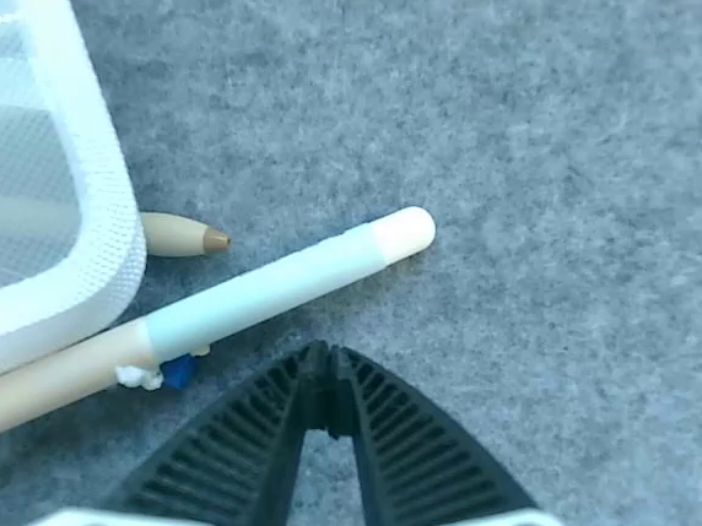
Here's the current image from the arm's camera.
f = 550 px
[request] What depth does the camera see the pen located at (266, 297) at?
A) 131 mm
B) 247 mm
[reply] A)
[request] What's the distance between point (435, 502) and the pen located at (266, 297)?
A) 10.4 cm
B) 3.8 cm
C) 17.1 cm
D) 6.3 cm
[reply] D)
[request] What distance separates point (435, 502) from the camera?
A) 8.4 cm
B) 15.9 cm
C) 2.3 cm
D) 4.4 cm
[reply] A)
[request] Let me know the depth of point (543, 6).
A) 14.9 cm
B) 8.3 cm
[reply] A)
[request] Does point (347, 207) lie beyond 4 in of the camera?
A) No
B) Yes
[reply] B)
